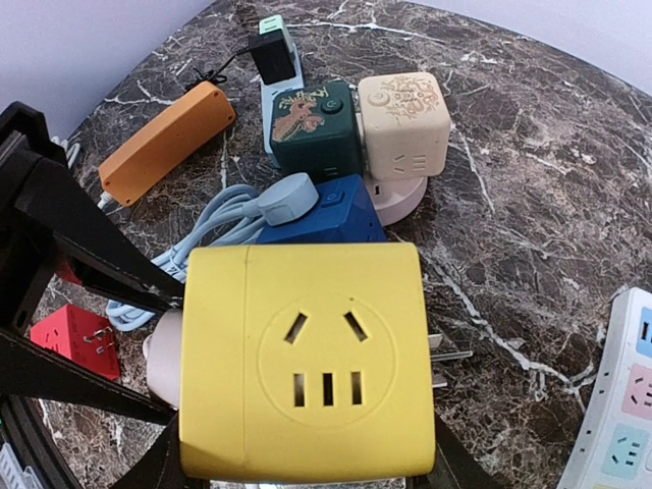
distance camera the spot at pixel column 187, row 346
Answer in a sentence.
Along the camera's viewing axis, the spot at pixel column 187, row 346 is 0.075m out.

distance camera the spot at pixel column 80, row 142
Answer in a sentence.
Along the camera's viewing axis, the spot at pixel column 80, row 142 is 0.440m out.

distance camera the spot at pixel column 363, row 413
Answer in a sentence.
Along the camera's viewing axis, the spot at pixel column 363, row 413 is 0.070m out.

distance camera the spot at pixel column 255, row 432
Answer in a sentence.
Along the camera's viewing axis, the spot at pixel column 255, row 432 is 0.068m out.

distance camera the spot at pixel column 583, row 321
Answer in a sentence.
Along the camera's viewing axis, the spot at pixel column 583, row 321 is 0.204m out.

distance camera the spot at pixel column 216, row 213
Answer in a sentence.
Along the camera's viewing axis, the spot at pixel column 216, row 213 is 0.254m out.

